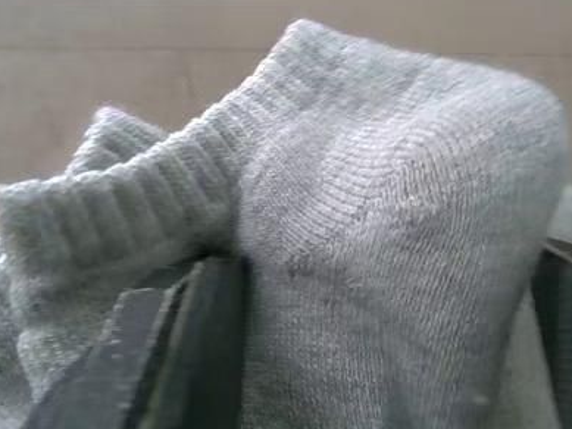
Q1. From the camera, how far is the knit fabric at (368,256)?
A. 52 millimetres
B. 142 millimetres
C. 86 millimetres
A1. C. 86 millimetres

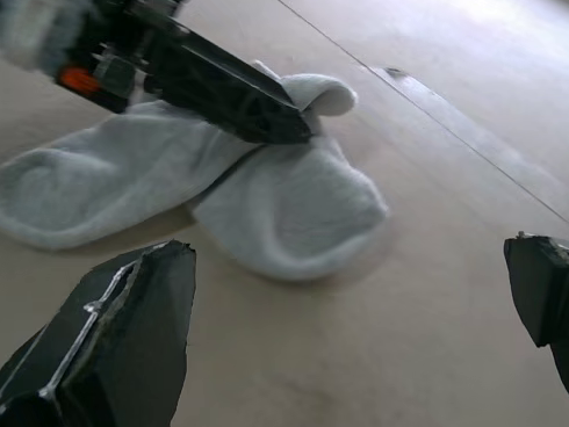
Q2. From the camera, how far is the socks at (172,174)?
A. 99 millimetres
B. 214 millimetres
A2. B. 214 millimetres

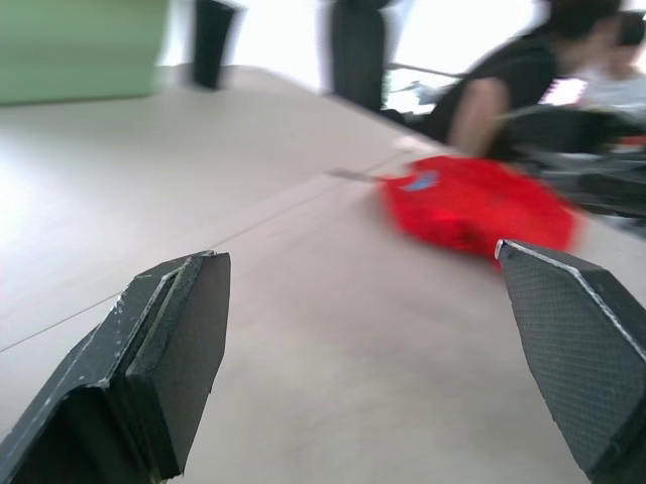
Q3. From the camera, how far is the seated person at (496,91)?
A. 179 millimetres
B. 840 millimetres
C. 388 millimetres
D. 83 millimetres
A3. B. 840 millimetres

